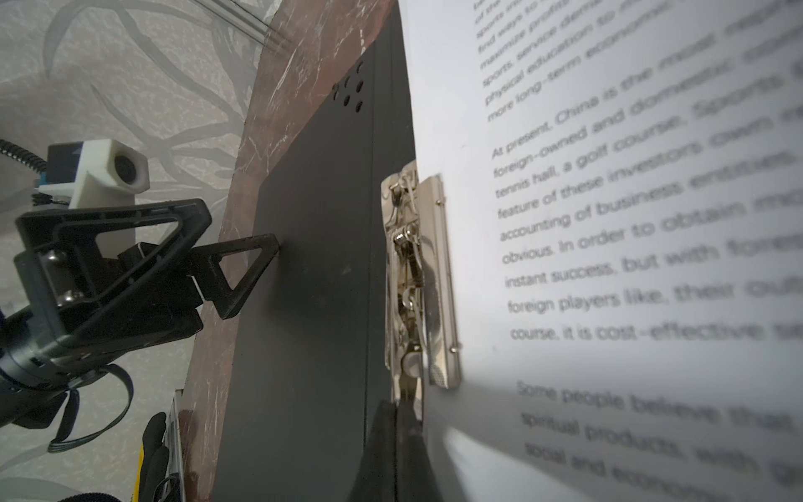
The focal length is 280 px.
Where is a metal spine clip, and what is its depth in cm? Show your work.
Location: (422, 346)
Opposite edges: (413, 161), (422, 374)
Size in the image = √((422 − 413)² + (374 − 161)²) = 213 px
Real size ≈ 8.0 cm
Depth = focal length × real size ÷ size in the image = 280 × 8.0 ÷ 213 = 10.5 cm
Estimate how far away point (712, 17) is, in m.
0.057
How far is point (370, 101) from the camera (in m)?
0.170
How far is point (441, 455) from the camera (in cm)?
8.8
